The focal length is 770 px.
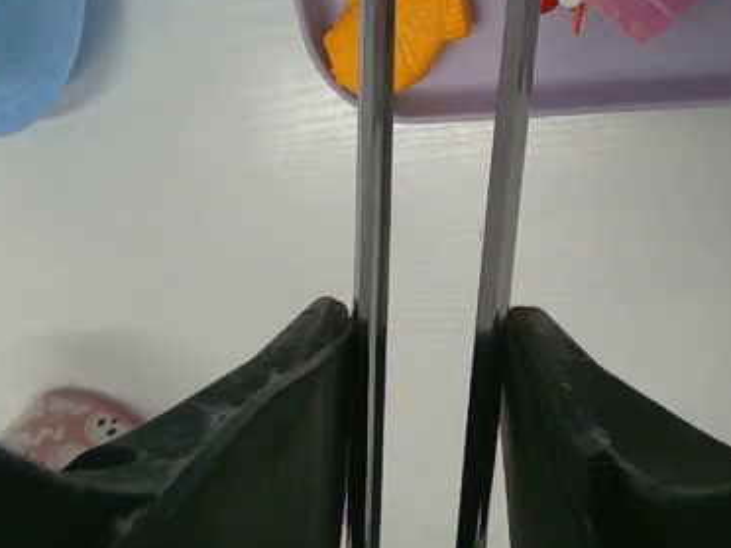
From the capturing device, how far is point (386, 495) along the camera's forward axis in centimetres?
39.2

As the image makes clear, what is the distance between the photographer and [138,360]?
388 millimetres

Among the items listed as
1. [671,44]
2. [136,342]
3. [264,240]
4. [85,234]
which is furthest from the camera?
[136,342]

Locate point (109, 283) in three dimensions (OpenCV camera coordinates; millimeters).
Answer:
(-116, 4, 365)

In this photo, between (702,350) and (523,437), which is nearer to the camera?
(523,437)

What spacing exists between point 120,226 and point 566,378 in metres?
0.281

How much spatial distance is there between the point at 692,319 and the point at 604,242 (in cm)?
4.7

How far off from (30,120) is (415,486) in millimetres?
235

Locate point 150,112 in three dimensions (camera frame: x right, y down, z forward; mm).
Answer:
(-83, -63, 304)

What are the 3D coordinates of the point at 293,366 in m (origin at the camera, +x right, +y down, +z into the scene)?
(-0.009, 0.012, 0.105)

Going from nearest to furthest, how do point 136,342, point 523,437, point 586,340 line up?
point 523,437 < point 586,340 < point 136,342

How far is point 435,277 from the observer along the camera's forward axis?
308 millimetres

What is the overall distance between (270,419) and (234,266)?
0.832 feet

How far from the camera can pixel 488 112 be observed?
0.824 feet

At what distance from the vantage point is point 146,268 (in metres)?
0.352

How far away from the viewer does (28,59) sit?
290 mm

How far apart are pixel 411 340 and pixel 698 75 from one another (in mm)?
159

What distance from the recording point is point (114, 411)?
1.328 feet

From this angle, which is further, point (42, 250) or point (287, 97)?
point (42, 250)

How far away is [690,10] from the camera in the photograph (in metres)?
0.220

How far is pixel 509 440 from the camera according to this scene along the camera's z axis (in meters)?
0.080

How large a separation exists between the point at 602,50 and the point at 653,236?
7.3 centimetres

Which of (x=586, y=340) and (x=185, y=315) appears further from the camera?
(x=185, y=315)
